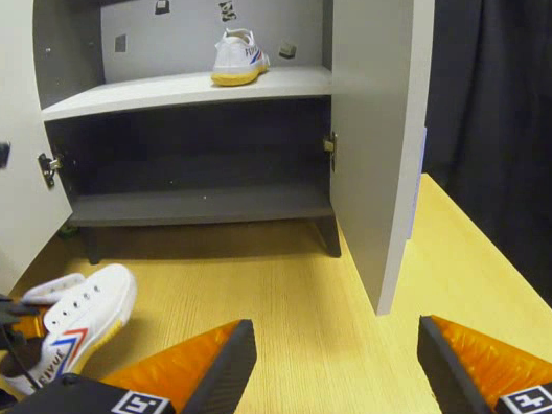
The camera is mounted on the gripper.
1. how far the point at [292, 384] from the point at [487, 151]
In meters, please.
1.01
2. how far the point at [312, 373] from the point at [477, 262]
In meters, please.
0.39
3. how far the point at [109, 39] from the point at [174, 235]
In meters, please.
0.51
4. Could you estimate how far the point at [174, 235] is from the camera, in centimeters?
66
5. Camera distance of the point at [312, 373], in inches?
15
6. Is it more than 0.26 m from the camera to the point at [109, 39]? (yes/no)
Yes
